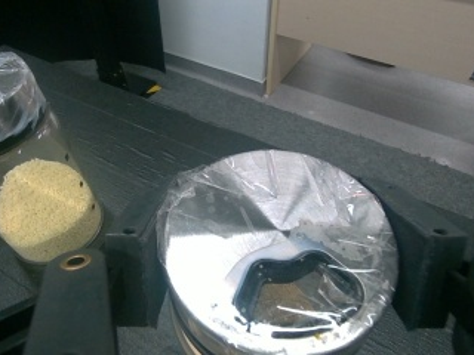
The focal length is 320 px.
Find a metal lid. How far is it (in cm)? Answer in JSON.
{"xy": [277, 246], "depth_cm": 8.2}
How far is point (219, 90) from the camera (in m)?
1.739
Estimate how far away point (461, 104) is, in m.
1.706
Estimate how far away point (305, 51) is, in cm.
200.9
